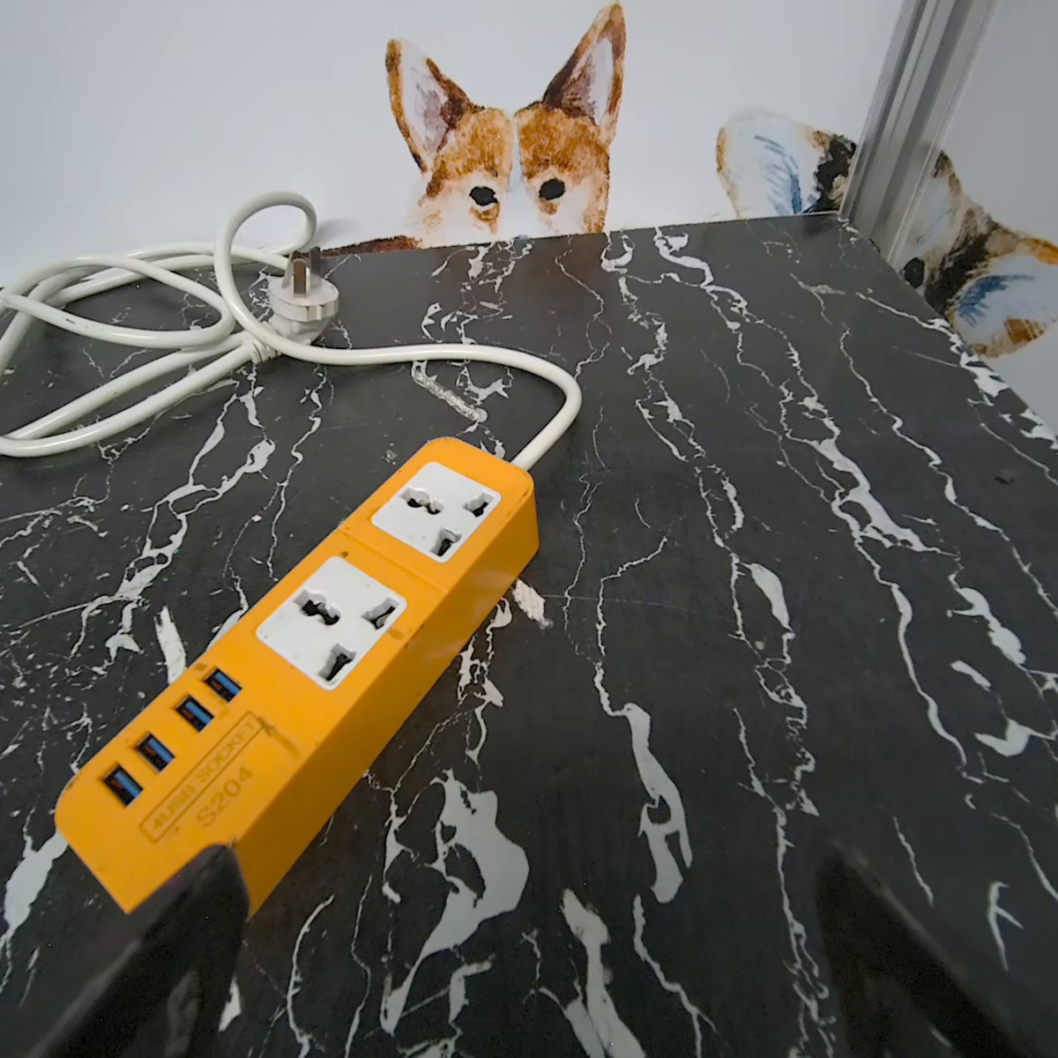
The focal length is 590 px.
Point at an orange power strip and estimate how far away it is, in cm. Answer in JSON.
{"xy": [237, 762], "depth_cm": 15.2}
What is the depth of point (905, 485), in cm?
24.9
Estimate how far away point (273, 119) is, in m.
0.374
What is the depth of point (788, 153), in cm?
42.0
